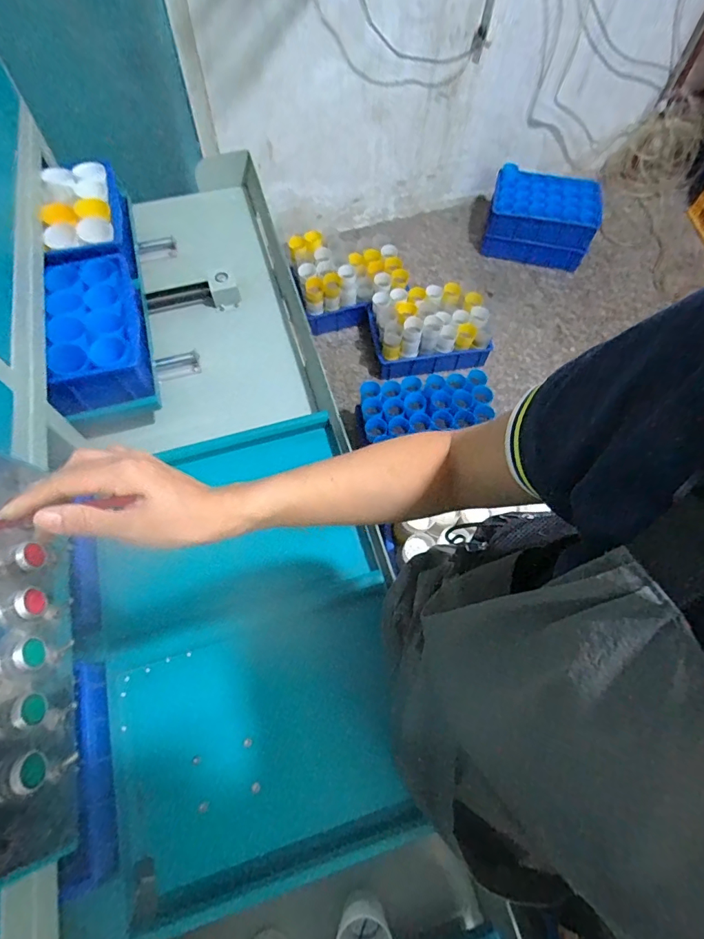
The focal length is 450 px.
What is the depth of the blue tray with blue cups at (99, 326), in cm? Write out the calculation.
Opposite edges: (95, 256), (95, 416)
True size ≈ 28.3 cm
Apparent size = 416 − 256 = 160 px
Depth = focal length × true size / apparent size = 450 × 28.3 / 160 = 79.6 cm
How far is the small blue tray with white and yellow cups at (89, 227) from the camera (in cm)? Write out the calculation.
Opposite edges: (44, 170), (136, 278)
True size ≈ 28.5 cm
Apparent size = √((136 − 44)² + (278 − 170)²) = 142 px
Depth = focal length × true size / apparent size = 450 × 28.5 / 142 = 90.3 cm
